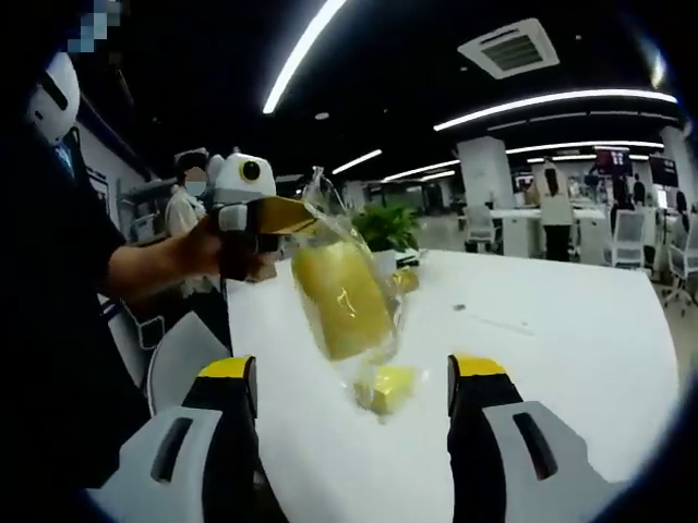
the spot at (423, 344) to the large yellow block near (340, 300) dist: 424 mm
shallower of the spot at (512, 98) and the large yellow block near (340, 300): the large yellow block near (340, 300)
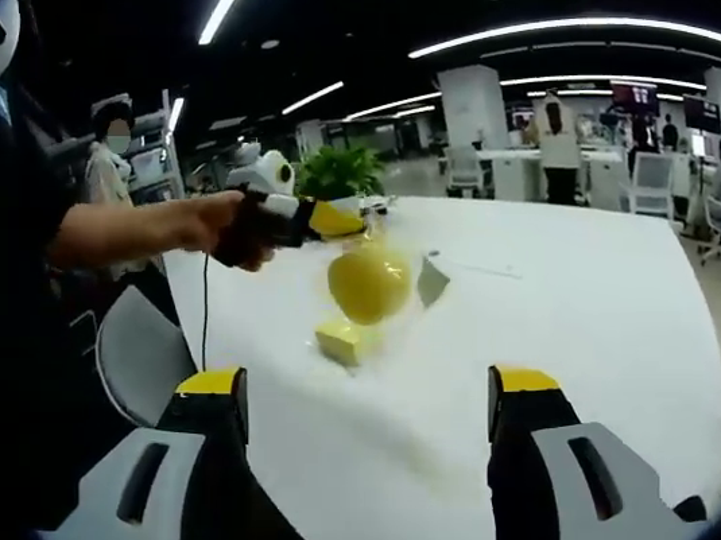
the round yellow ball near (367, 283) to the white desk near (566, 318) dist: 358 mm
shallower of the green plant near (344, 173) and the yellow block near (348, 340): the yellow block
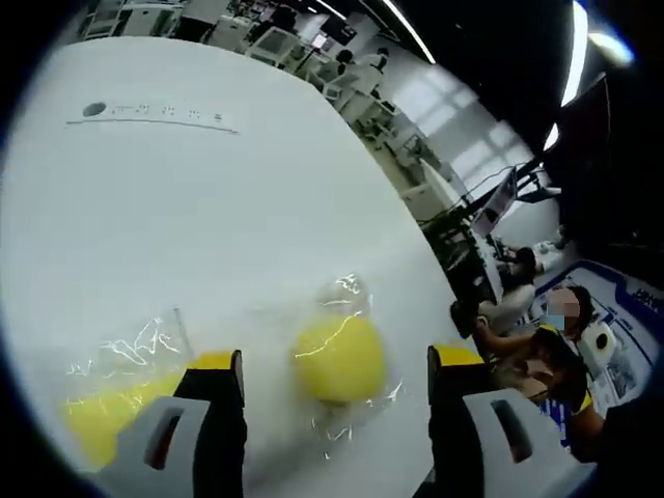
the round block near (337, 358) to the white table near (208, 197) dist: 187 mm
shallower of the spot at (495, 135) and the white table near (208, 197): the white table near (208, 197)
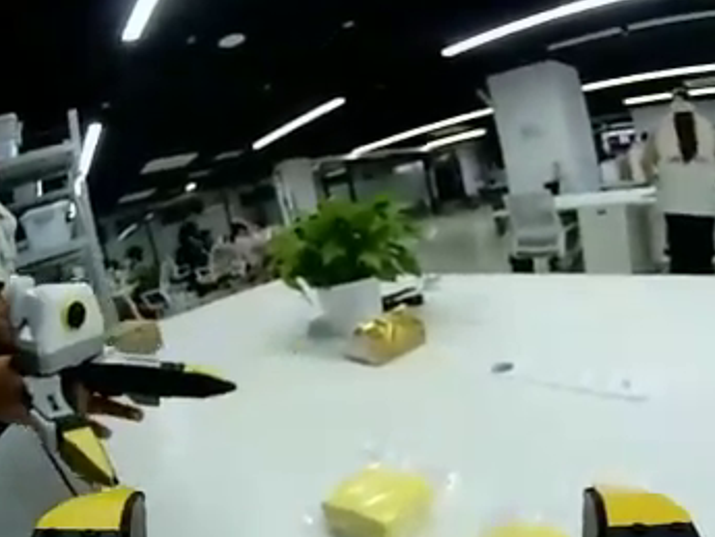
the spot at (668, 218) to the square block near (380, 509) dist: 2583 mm
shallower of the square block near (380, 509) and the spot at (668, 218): the square block near (380, 509)
